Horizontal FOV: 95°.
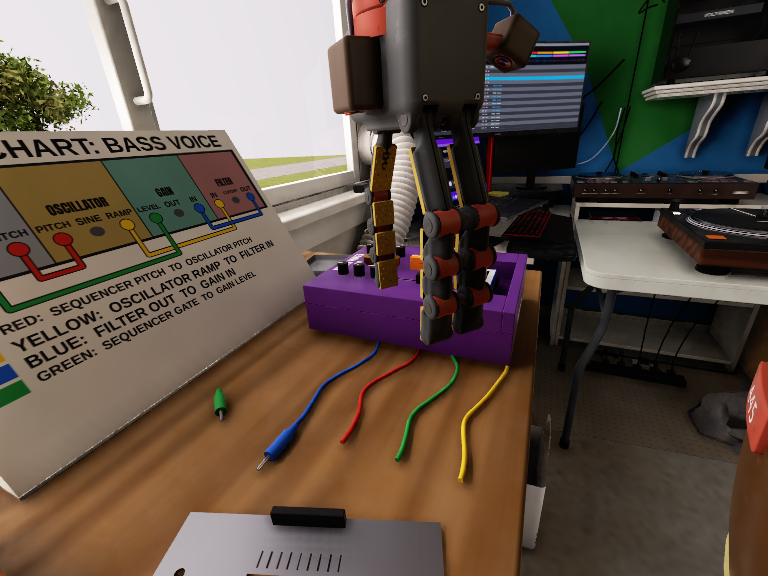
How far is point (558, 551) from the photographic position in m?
1.014

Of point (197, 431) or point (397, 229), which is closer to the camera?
point (197, 431)

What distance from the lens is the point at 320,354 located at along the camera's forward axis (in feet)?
1.418

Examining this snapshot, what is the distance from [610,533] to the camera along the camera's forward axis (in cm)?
105.1

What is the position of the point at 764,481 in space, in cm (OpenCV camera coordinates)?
(19.8, 10.0, 18.3)

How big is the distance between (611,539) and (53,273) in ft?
4.661

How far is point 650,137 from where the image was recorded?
172.1 cm

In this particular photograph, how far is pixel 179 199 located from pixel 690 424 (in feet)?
6.185

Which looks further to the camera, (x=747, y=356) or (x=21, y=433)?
(x=747, y=356)

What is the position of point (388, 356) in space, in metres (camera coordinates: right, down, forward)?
(0.005, 0.082, 0.420)

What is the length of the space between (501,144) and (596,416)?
1.288 meters

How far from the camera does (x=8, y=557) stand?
23.1 centimetres

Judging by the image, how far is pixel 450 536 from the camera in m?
0.228

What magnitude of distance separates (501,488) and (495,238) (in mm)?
1247

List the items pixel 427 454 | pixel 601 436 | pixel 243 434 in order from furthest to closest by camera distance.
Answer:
pixel 601 436
pixel 243 434
pixel 427 454

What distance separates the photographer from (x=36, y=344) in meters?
0.305

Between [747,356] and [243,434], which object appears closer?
[243,434]

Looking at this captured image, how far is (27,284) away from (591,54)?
7.238 feet

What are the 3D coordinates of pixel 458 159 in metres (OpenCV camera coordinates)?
(0.043, -0.074, 0.204)

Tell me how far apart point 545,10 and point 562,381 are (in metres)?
1.784

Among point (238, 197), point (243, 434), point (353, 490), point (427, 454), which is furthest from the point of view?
point (238, 197)

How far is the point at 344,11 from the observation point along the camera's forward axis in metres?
1.138

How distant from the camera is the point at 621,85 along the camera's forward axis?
1691 millimetres
